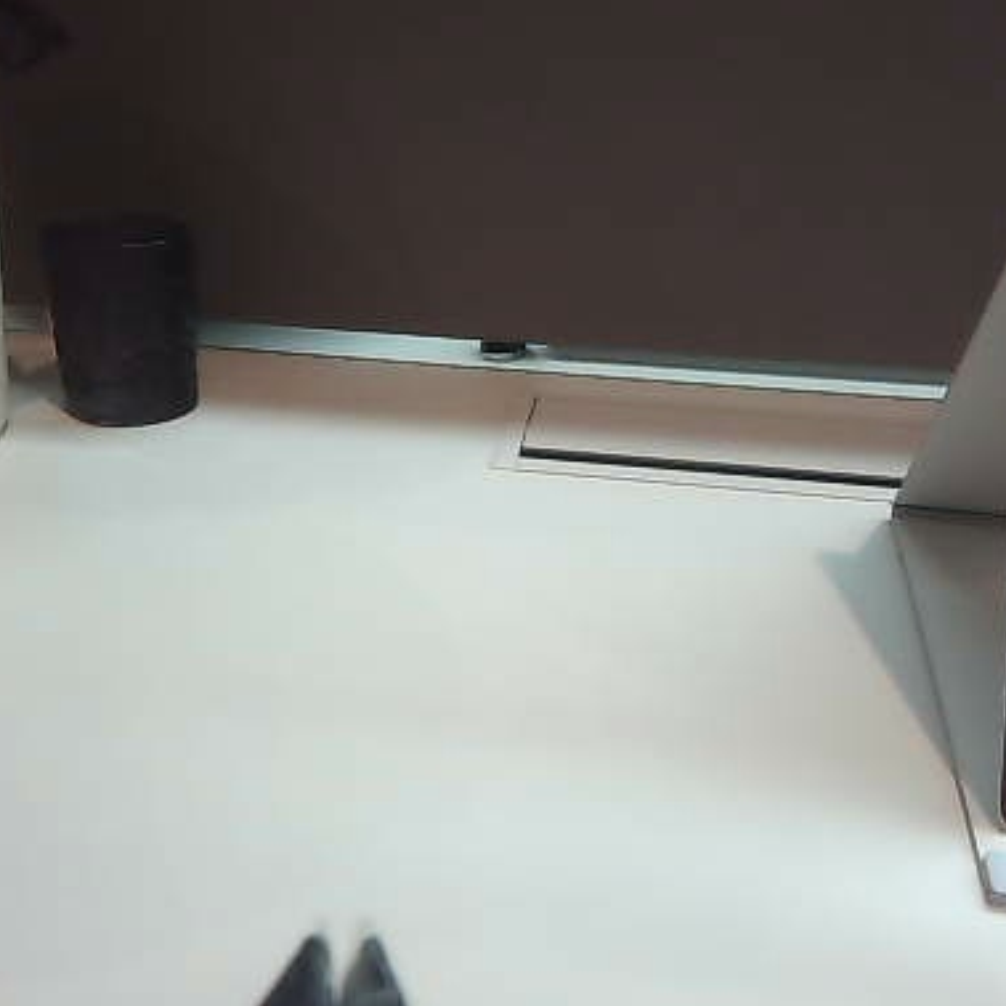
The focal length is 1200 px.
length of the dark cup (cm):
11
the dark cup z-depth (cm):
64
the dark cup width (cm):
7
